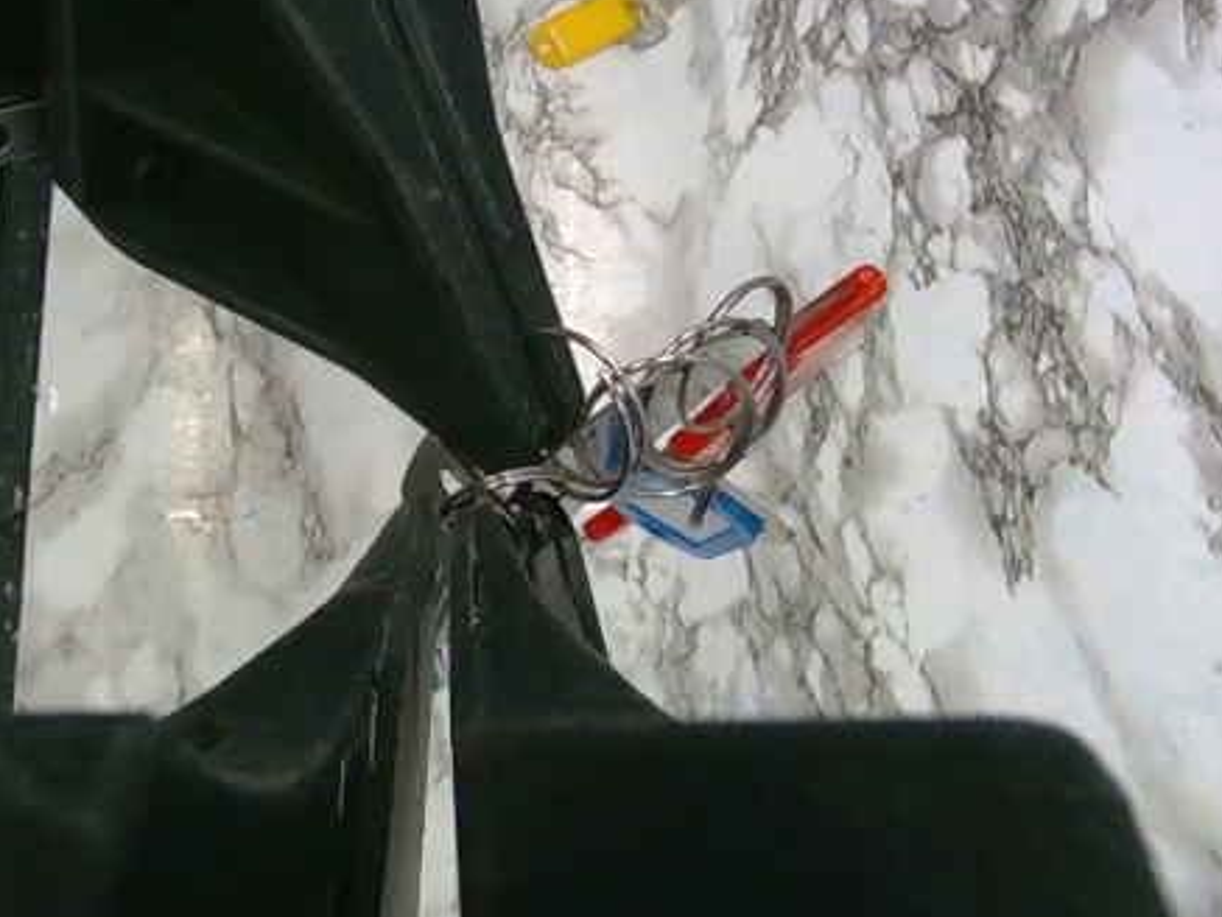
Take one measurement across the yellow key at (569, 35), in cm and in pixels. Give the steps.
Physical span ≈ 4.9 cm
Edge pixels: (532, 53), (638, 4)
Apparent span = √((638 - 532)² + (53 - 4)²) = 117 px
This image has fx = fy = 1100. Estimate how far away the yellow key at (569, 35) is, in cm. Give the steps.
Distance = focal length · physical span / apparent span = 1100 · 4.9 / 117 = 46.1 cm
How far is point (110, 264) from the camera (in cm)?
43.8
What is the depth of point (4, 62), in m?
0.162
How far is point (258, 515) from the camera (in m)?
0.418
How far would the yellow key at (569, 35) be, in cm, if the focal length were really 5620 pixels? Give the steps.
Distance = focal length · physical span / apparent span = 5620 · 4.9 / 117 = 235.4 cm
